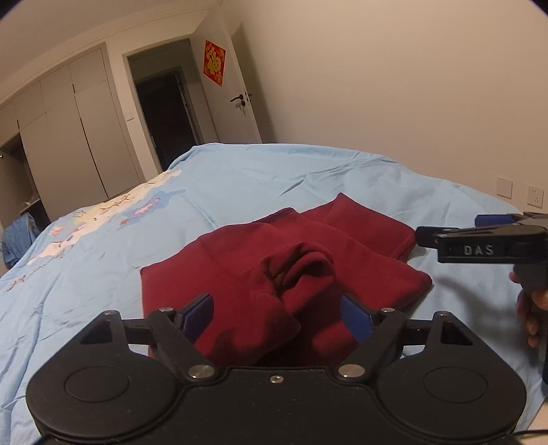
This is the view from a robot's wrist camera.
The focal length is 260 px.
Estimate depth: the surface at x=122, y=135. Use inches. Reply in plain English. The surface at x=122, y=135 is at a depth of 90.6 inches.
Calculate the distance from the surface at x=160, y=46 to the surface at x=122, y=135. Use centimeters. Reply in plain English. The distance from the surface at x=160, y=46 to the surface at x=122, y=135 is 119.9 centimeters.
